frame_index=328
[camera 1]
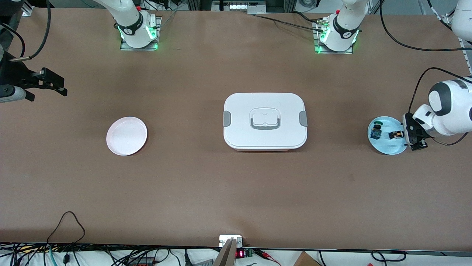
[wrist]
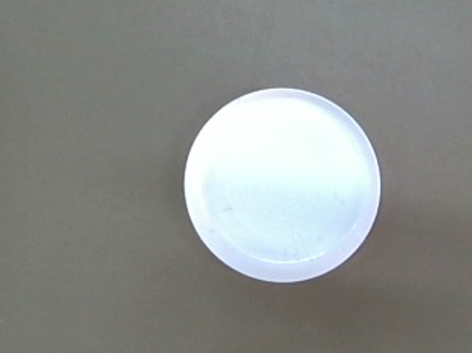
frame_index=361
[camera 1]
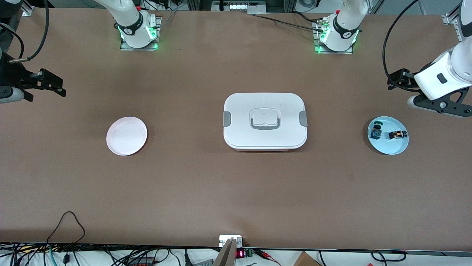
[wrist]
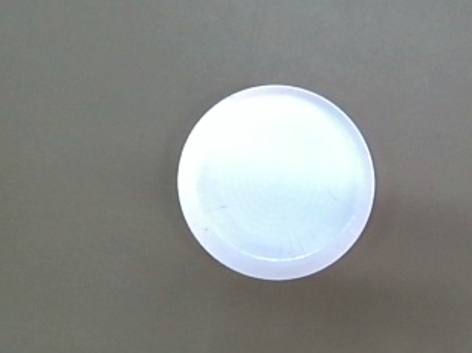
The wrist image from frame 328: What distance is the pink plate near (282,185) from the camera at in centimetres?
About 57.5 cm from the camera.
